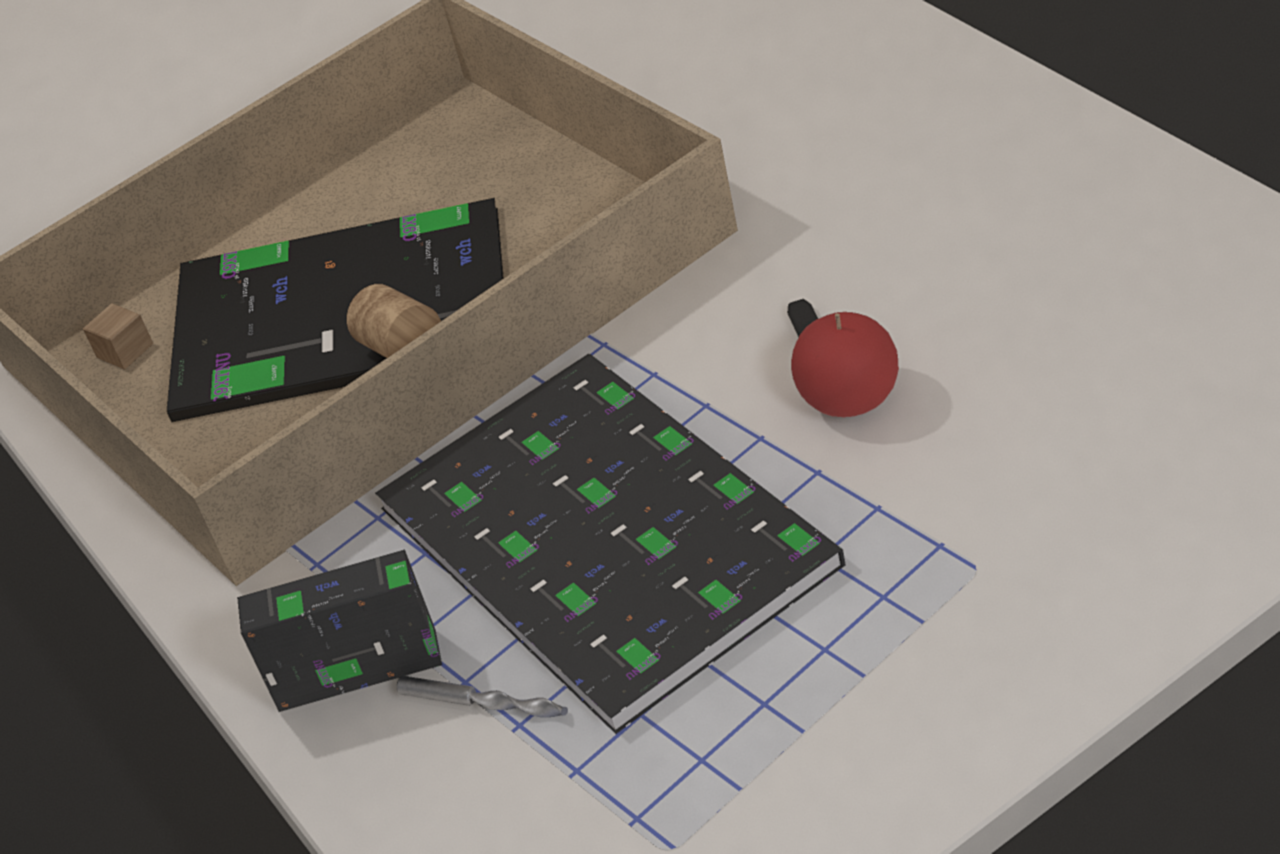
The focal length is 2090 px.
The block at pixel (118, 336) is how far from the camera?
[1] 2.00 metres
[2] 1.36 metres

2

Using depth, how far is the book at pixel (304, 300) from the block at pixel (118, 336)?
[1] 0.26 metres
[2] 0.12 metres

2

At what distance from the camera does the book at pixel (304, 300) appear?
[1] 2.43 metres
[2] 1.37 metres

2

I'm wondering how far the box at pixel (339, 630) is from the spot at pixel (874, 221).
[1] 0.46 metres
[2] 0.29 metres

1

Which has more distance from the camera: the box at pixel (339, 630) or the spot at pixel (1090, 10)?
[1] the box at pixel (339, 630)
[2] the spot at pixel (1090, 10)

2

